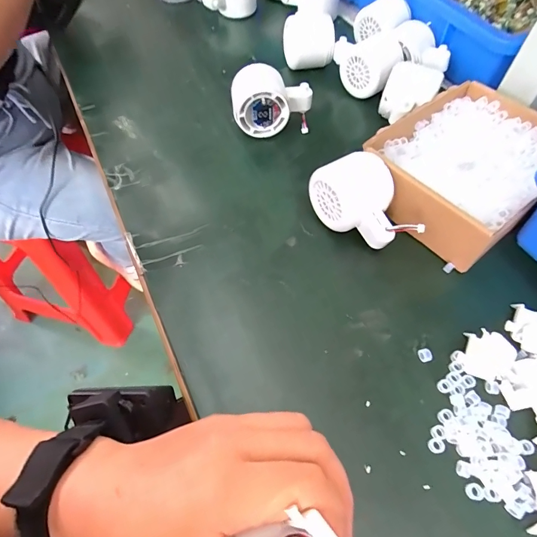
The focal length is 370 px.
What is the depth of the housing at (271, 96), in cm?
40.7
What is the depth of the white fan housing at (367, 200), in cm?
32.3
